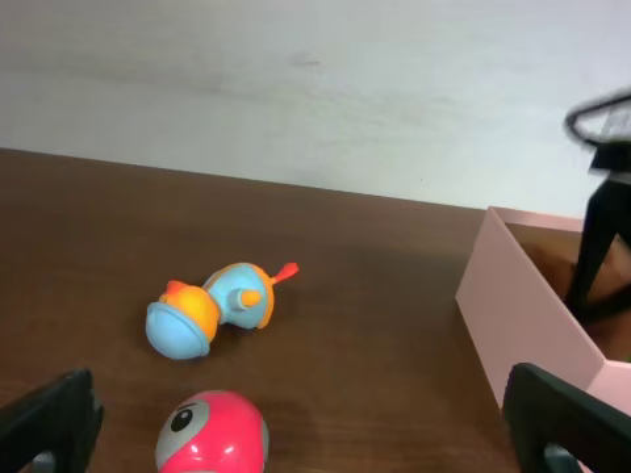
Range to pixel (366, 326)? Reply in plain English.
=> 377mm from the camera.
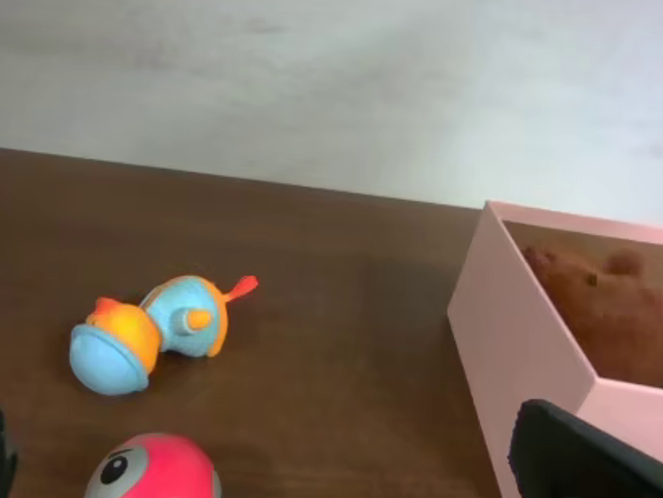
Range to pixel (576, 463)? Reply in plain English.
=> 82mm from the camera.
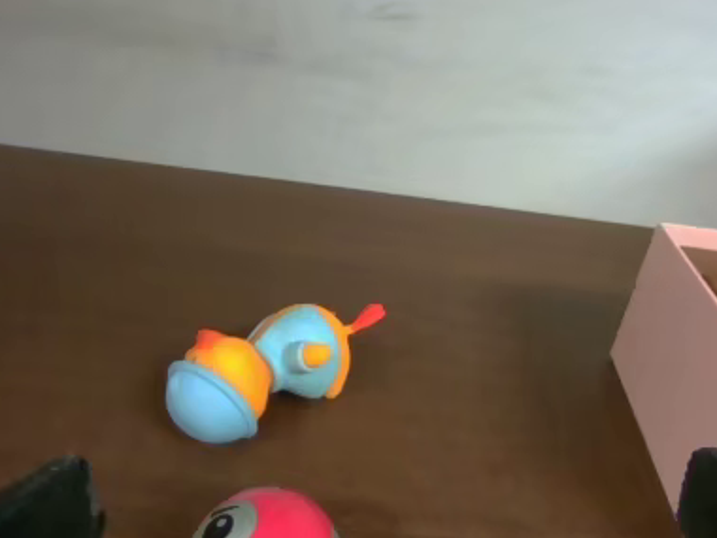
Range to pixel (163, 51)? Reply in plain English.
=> 591mm from the camera.
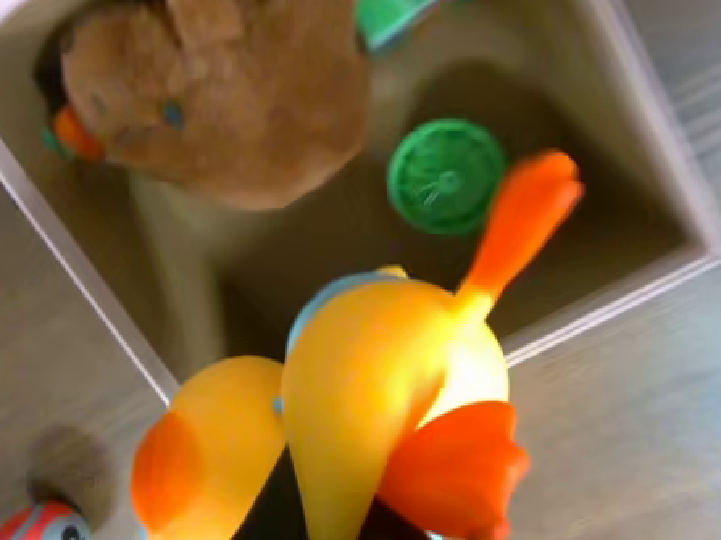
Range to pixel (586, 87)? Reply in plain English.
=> 187mm from the camera.
